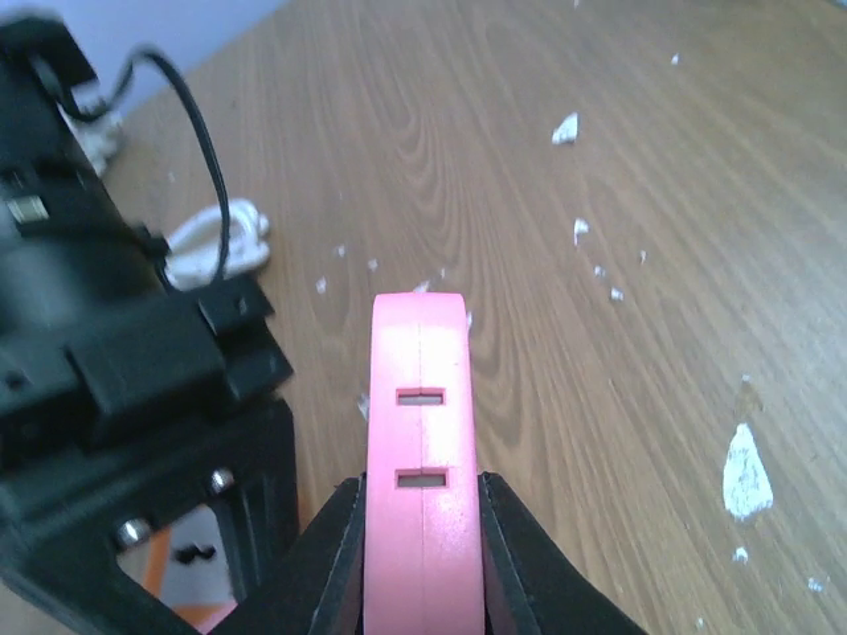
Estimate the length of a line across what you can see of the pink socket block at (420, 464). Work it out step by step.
Actual span ≈ 1.6 cm
Opposite edges: (368, 464), (475, 464)
Span in pixels = 475 − 368 = 107 px
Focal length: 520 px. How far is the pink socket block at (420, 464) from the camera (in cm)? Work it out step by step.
Distance from the camera = focal length × actual span / span in pixels = 520 × 1.6 / 107 = 7.8 cm
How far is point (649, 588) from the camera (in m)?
0.16
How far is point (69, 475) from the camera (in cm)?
10.5
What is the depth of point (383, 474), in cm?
7.5
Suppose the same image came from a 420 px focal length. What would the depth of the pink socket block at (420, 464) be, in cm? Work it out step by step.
Distance from the camera = focal length × actual span / span in pixels = 420 × 1.6 / 107 = 6.3 cm
